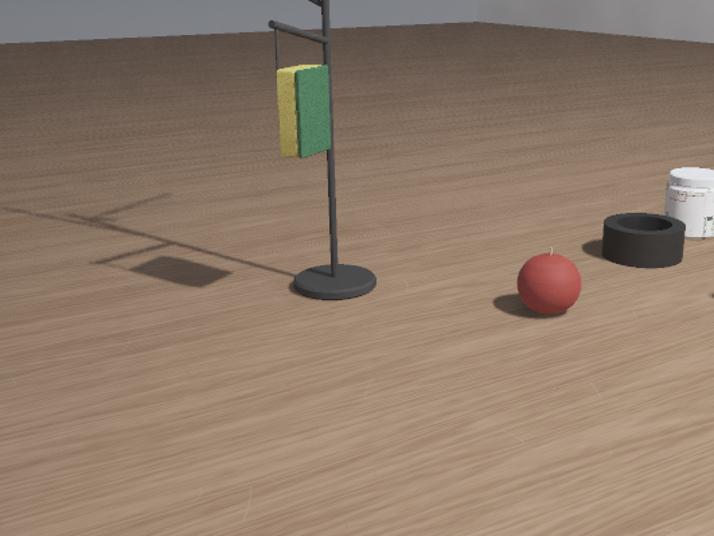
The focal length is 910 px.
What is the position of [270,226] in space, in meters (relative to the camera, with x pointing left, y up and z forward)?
(0.136, 0.065, 1.448)

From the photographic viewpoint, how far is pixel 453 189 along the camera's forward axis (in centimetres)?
166.0

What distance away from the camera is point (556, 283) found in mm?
1025

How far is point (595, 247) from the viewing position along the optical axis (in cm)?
130.8

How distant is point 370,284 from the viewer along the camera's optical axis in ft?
3.757

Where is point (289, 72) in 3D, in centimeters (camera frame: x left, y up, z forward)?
(7.3, 21.2, 99.3)

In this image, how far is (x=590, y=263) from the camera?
4.065 ft

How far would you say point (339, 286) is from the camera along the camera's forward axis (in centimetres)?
113.5

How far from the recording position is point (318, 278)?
116.6 centimetres

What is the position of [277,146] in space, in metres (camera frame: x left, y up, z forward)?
(0.179, 0.277, 2.078)

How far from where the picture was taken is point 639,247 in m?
1.206

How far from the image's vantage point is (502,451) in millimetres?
768
